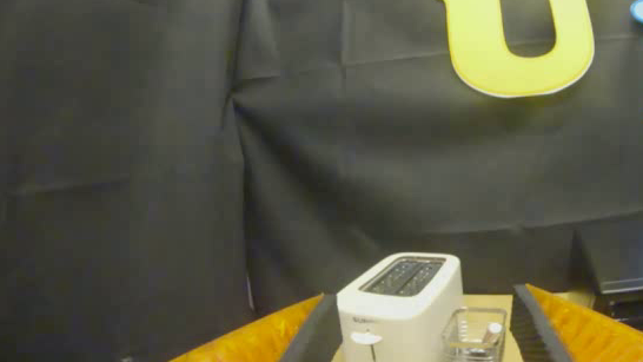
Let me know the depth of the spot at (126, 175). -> 68.8 cm
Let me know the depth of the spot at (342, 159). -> 86.1 cm
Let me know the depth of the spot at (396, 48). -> 78.0 cm
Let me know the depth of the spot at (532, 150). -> 66.0 cm
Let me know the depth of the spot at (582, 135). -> 60.4 cm
